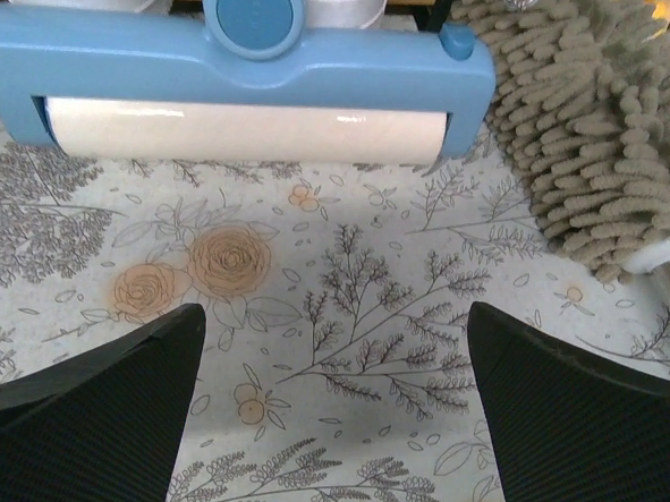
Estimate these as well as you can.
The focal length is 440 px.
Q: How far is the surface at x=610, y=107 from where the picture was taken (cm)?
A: 21.4 cm
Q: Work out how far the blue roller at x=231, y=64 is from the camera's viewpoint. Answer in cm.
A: 18.4 cm
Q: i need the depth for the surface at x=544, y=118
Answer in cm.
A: 22.8 cm
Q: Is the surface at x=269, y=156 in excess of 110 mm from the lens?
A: yes
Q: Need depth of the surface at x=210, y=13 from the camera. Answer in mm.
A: 165 mm
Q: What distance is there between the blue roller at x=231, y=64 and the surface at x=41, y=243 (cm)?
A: 12.0 cm
